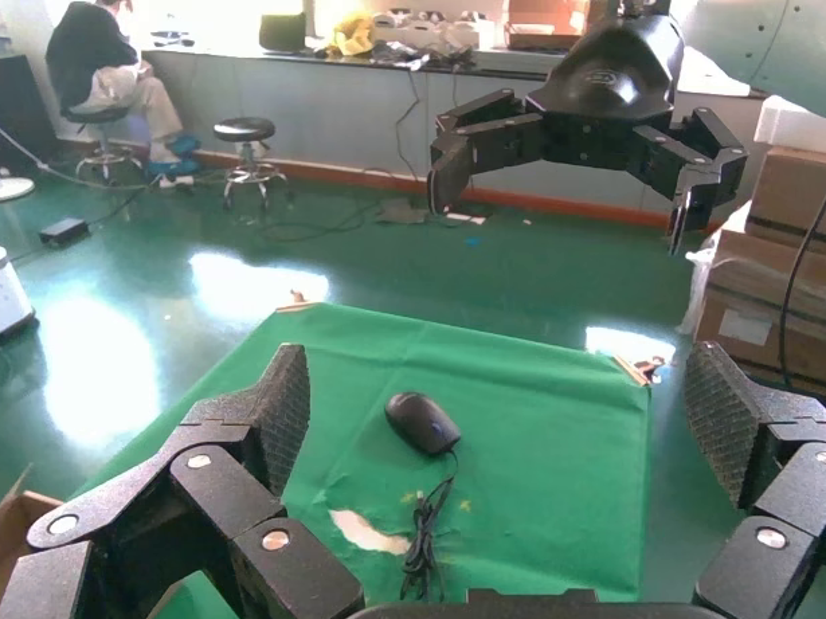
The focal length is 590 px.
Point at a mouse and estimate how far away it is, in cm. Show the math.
Pixel: (419, 419)
Opposite edges: (394, 395), (449, 450)
Size in the image = √((449 - 394)² + (450 - 395)²) = 78 px
Real size ≈ 9.7 cm
Depth = focal length × real size / size in the image = 590 × 9.7 / 78 = 73.4 cm
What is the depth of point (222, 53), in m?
3.044
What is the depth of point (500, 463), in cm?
67.1
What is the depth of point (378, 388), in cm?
77.0
